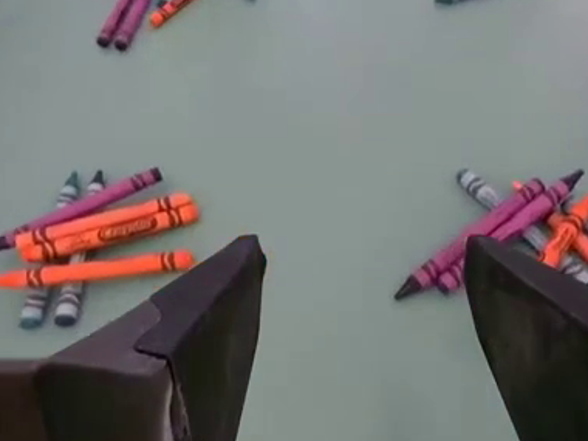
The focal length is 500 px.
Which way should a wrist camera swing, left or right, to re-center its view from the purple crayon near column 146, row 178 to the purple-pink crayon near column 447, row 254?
right
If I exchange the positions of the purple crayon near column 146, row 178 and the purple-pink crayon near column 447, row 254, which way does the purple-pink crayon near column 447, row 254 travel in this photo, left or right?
left
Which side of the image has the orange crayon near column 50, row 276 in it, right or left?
left
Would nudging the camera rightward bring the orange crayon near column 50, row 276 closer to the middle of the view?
no
